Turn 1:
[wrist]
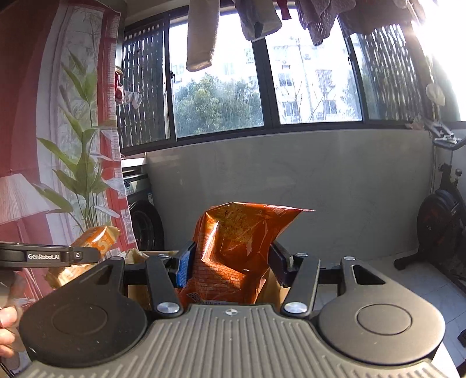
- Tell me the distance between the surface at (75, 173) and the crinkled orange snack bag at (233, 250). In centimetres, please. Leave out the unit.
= 68.7
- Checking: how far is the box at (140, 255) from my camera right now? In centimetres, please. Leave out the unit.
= 37.7
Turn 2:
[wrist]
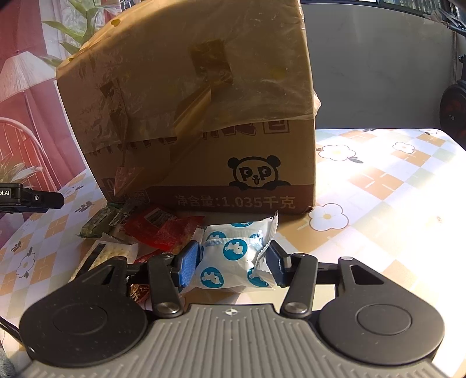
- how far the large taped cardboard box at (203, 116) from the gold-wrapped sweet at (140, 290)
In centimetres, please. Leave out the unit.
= 15.1
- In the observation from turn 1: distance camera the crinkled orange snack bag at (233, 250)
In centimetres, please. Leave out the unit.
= 13.0
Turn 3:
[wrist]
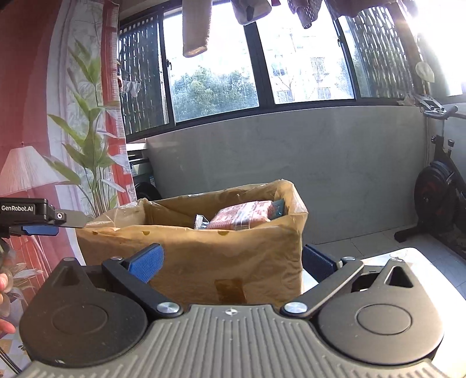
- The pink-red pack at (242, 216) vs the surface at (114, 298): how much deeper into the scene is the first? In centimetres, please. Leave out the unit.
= 18.5
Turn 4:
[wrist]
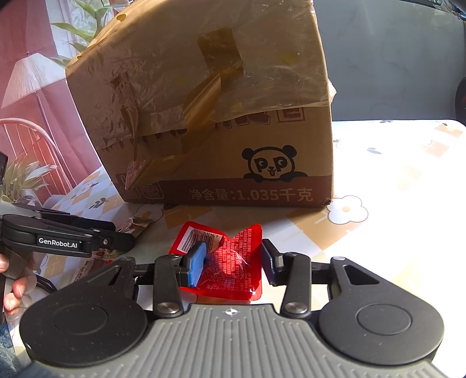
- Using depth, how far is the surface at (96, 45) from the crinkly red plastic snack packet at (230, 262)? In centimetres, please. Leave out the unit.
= 24.3
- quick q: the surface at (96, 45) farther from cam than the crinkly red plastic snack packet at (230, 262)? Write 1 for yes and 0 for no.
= 1
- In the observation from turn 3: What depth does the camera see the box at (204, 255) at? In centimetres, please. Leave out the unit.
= 19.9
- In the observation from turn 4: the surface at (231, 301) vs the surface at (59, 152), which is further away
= surface at (59, 152)
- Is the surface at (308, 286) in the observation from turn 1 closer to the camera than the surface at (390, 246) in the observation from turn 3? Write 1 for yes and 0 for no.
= 1
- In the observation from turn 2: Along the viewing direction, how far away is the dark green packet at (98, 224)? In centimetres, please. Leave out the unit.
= 24.3
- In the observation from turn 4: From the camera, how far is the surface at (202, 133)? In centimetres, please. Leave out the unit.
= 16.2
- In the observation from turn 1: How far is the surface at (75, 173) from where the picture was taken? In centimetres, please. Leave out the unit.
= 57.6
